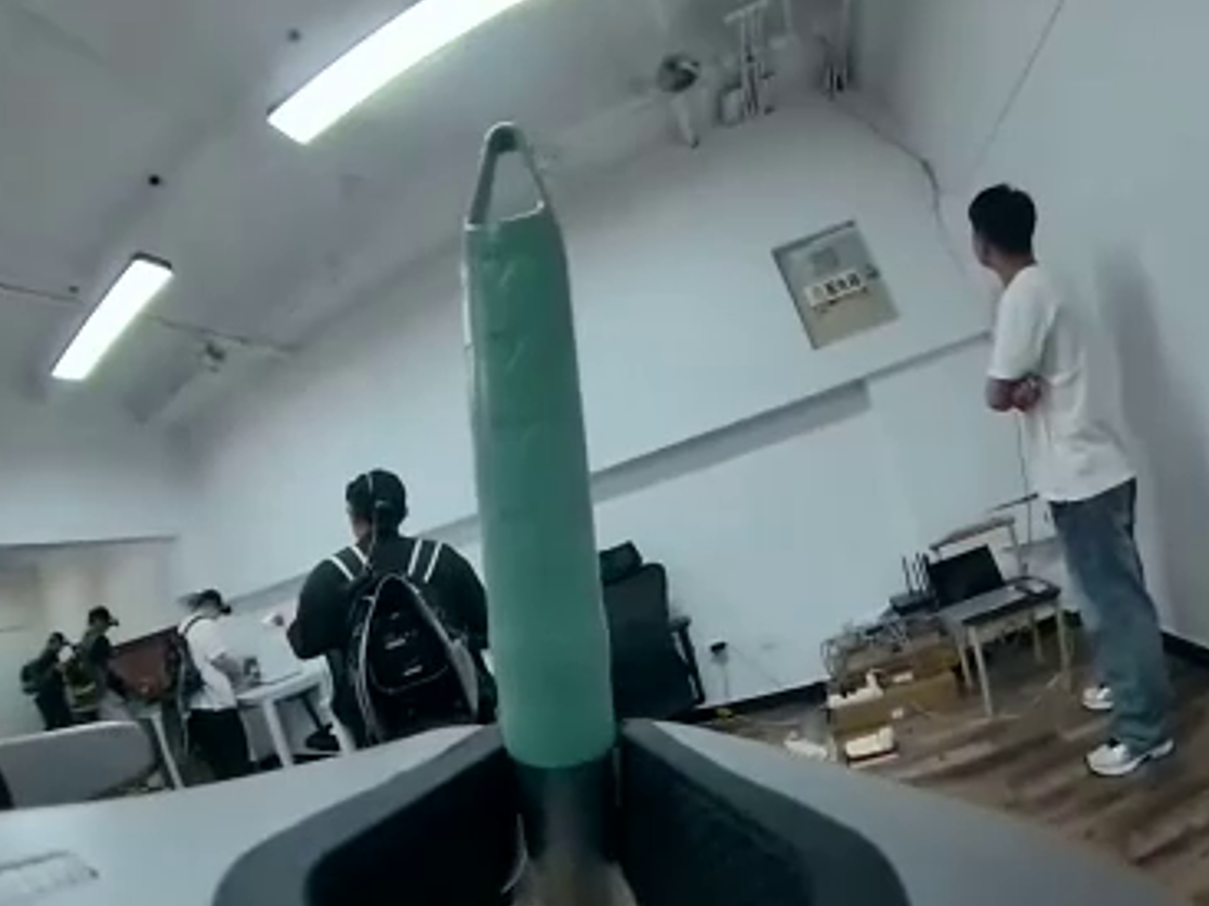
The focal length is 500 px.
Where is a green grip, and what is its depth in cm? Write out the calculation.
Position in the image: (551, 647)
Edge pixels: (475, 452), (583, 441)
Size in the image = √((583 − 475)² + (452 − 441)²) = 109 px
Actual size ≈ 2.1 cm
Distance = focal length × actual size / size in the image = 500 × 2.1 / 109 = 9.6 cm
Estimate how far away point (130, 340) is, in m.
2.830
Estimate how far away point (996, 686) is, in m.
1.636
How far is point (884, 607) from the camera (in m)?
2.181
